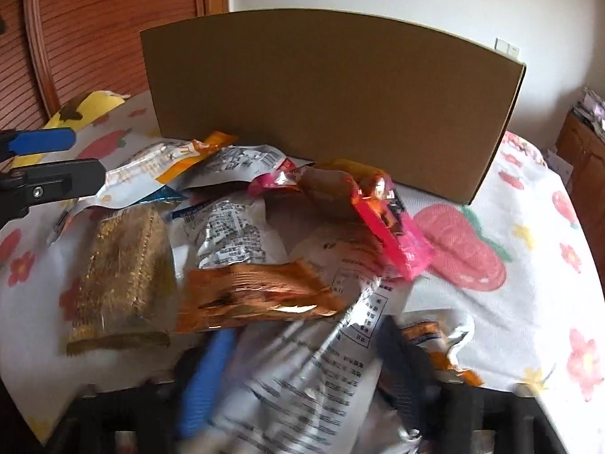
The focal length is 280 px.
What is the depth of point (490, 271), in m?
0.151
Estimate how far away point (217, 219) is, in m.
0.144
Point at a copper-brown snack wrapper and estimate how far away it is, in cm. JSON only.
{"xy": [232, 295], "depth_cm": 10.5}
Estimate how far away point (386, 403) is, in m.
0.101
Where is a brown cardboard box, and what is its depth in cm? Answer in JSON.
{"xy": [417, 102], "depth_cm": 14.9}
